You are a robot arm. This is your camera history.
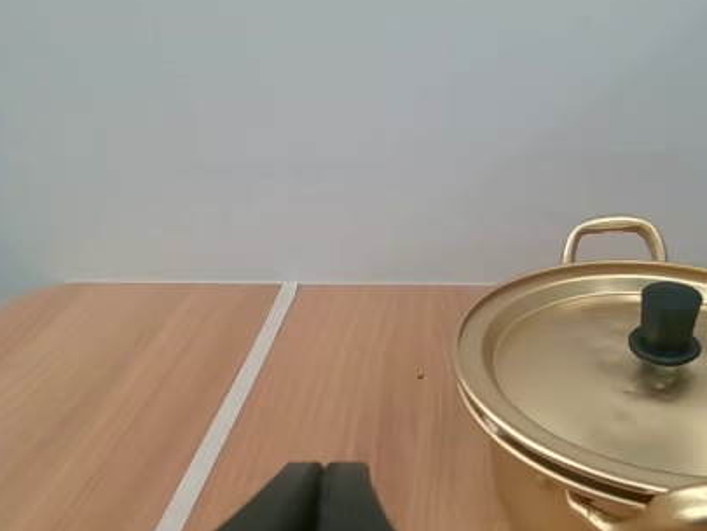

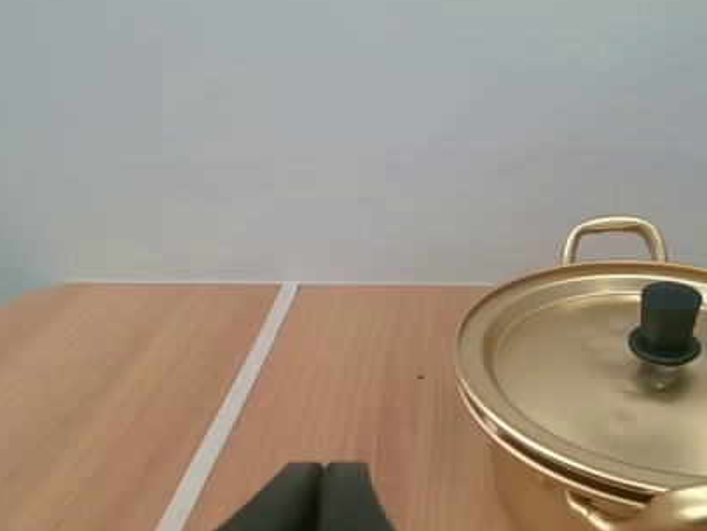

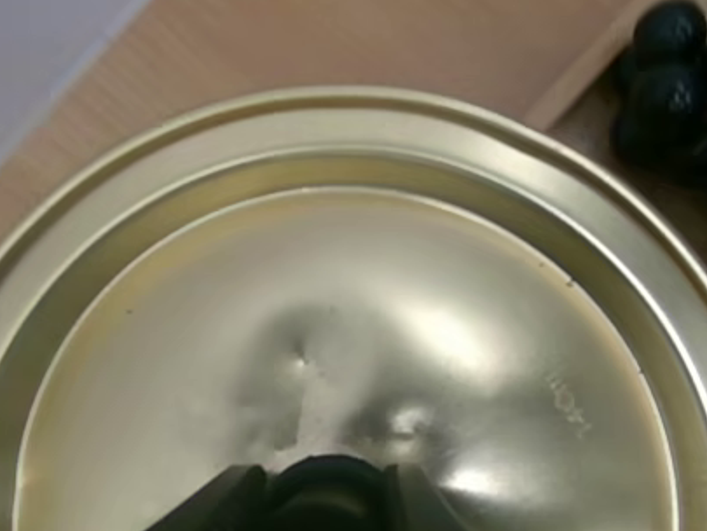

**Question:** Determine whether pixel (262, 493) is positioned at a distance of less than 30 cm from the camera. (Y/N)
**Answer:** Y

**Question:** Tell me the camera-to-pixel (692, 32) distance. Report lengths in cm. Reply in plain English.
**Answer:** The depth is 19.1 cm.

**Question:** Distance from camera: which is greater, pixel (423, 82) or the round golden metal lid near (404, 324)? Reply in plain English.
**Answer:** I'd go with pixel (423, 82).

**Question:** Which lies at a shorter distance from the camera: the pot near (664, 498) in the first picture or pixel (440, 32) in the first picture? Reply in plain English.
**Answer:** Going with the pot near (664, 498) in the first picture.

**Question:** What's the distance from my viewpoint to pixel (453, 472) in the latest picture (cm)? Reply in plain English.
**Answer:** 14.0 cm.

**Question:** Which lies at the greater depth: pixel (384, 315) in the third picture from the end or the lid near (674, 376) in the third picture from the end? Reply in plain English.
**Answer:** I'd go with pixel (384, 315) in the third picture from the end.

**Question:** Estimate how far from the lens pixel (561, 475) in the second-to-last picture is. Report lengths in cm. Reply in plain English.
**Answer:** Depth: 21.7 cm.

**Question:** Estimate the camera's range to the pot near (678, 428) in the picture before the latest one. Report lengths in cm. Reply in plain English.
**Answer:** That's 22.7 cm.

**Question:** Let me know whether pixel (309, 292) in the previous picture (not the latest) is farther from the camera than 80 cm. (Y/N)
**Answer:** N

